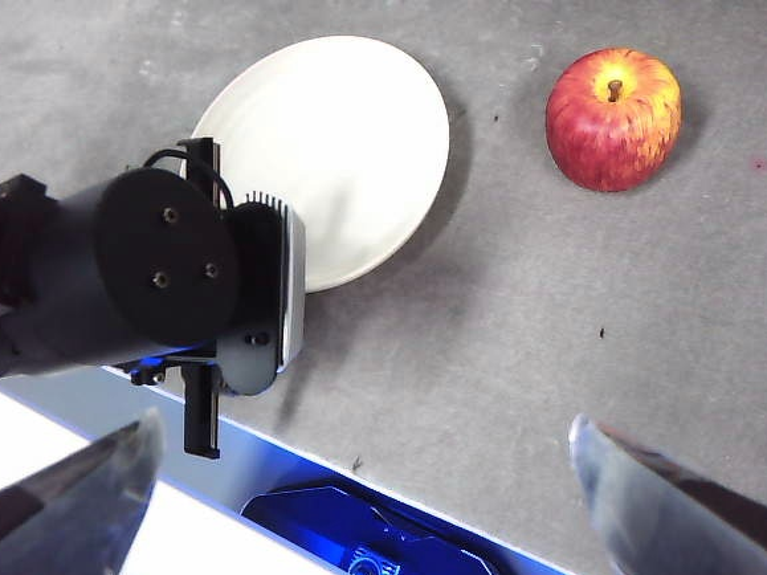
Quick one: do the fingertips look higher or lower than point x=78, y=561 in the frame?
higher
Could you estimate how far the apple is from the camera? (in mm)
311
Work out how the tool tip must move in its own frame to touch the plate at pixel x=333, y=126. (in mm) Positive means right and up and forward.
[-28, 43, 349]
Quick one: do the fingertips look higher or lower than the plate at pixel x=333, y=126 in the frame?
lower
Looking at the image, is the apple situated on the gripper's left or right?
right
